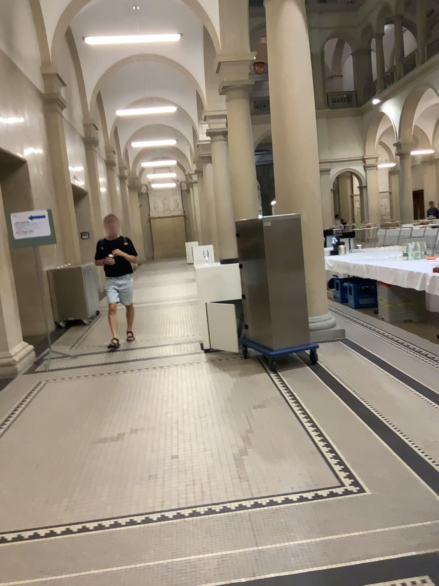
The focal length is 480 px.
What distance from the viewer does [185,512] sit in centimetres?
244

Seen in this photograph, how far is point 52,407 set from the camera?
13.7 feet

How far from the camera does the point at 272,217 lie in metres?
4.67

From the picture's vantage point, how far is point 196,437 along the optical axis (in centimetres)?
335

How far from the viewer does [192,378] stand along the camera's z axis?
4.74 meters

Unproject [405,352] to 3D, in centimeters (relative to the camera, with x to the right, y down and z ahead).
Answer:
(183, 61, 479)

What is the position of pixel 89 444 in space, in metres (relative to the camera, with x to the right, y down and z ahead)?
(-0.92, 1.07, 3.38)

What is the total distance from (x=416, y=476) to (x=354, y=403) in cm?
110

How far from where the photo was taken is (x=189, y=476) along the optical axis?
2811 mm

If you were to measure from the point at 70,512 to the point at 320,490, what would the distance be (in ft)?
4.33

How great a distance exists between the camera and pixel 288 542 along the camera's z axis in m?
2.15

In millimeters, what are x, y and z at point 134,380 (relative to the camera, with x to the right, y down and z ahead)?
(-852, 883, 4809)

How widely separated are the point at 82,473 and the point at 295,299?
2.60 metres

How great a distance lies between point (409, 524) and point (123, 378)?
329 cm

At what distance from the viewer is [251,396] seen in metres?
4.08

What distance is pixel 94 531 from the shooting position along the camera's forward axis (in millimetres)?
2371

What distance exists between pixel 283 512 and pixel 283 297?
2599mm

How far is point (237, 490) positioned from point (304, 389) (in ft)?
5.37
